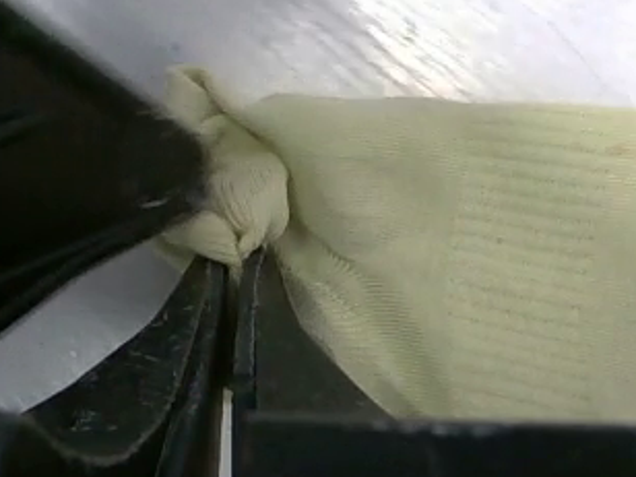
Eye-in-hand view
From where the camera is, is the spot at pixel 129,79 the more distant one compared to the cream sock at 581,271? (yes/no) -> yes
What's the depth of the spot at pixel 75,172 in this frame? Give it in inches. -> ~4.1 inches
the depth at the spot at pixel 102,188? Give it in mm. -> ~108 millimetres
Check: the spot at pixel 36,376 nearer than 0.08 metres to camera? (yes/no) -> no
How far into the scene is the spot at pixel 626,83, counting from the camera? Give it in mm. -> ~147 millimetres
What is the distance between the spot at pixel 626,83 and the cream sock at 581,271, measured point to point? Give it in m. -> ~0.035 metres
